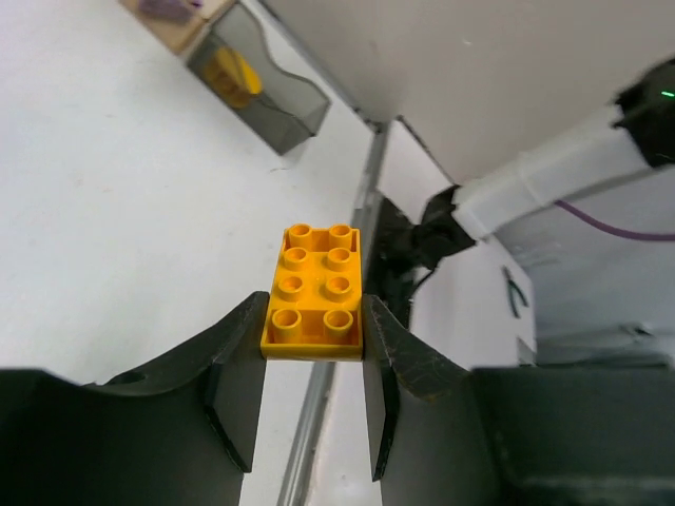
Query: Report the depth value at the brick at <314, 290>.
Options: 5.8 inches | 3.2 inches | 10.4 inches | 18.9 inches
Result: 5.8 inches
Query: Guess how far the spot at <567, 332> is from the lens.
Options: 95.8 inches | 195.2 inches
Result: 95.8 inches
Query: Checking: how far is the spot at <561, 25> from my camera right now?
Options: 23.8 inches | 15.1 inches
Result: 23.8 inches
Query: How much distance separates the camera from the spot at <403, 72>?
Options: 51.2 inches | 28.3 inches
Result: 28.3 inches
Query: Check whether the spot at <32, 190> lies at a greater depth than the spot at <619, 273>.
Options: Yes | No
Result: No
